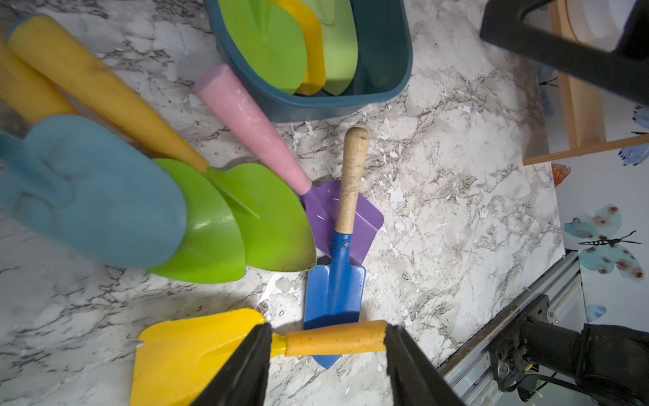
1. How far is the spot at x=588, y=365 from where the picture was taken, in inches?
In camera coordinates, the spot at x=588, y=365 has a depth of 11.4 in.
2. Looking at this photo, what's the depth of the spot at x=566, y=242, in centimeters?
The estimated depth of the spot at x=566, y=242 from the camera is 56.2 cm.
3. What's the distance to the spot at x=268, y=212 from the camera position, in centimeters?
The spot at x=268, y=212 sits 19.3 cm from the camera.
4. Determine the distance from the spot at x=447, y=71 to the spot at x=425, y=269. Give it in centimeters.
The segment joining the spot at x=447, y=71 and the spot at x=425, y=269 has a length of 27.5 cm.
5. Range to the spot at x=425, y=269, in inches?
Along the camera's viewing axis, the spot at x=425, y=269 is 11.6 in out.
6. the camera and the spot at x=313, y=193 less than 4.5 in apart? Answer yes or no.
no
